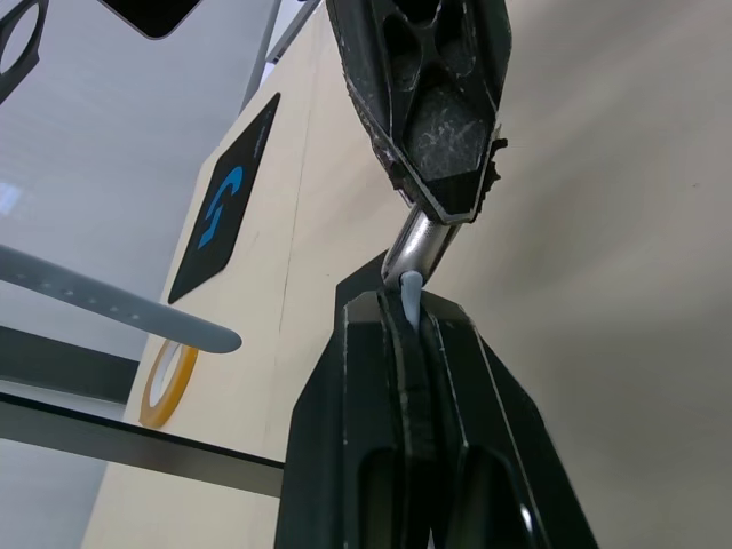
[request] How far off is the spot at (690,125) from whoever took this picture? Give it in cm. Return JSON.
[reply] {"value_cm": 11.9}
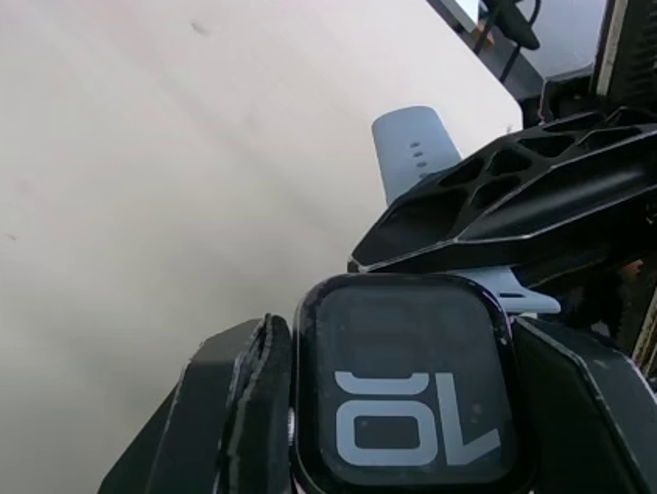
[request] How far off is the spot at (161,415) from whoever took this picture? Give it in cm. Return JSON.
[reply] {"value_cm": 7.0}
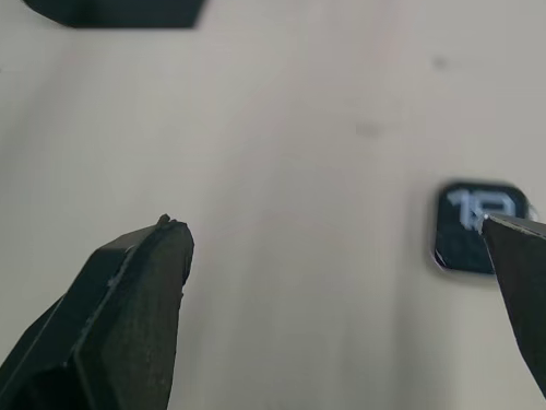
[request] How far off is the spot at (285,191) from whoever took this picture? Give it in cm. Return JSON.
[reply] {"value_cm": 18.0}
